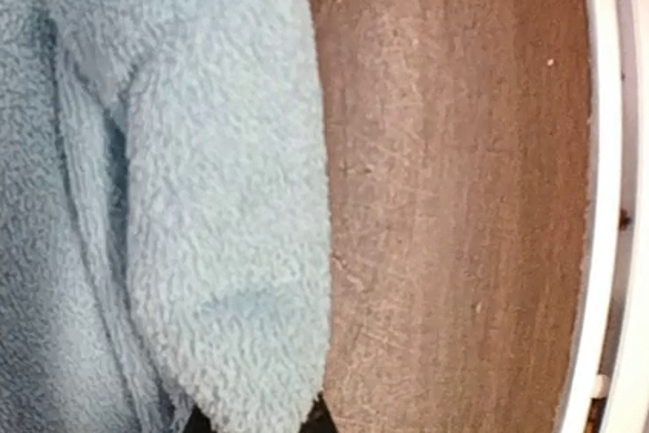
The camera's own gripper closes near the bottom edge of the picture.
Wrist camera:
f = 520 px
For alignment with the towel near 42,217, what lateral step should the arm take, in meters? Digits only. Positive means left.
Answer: +0.044
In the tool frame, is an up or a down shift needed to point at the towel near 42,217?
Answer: up
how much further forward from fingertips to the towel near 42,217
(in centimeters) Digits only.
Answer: 2.0
